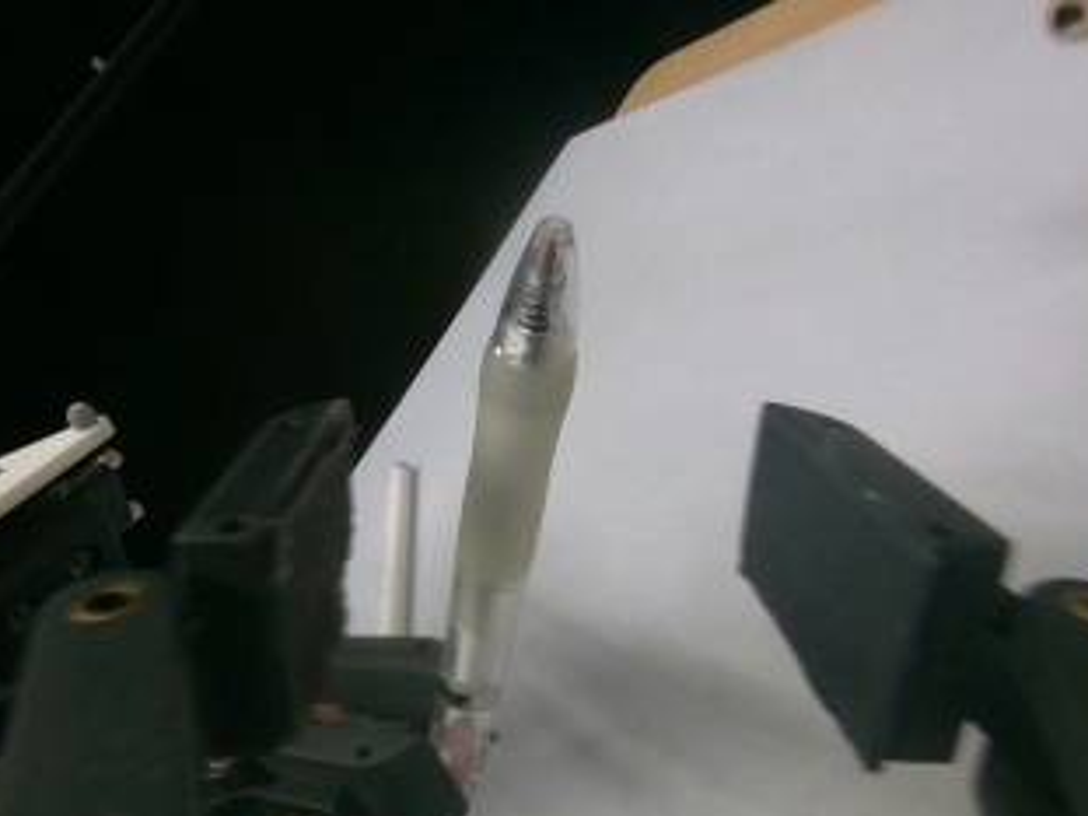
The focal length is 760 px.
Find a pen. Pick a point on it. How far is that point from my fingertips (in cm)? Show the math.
Where the fingertips would meet: pixel (534, 463), depth ≈ 11.2 cm
Pen: pixel (530, 358), depth ≈ 9.0 cm
Ahead = object depth − fingertip depth = 9.0 − 11.2 = -2.2 cm
Right of the fingertips ≈ -0.2 cm
Down from the fingertips ≈ -1.4 cm
Total distance = √(ahead² + right² + down²) = √((-2.2)² + (-0.2)² + (-1.4)²) = 2.6 cm
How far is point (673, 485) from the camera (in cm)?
28.0
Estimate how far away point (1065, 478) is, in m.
0.18
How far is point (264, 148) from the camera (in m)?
1.02
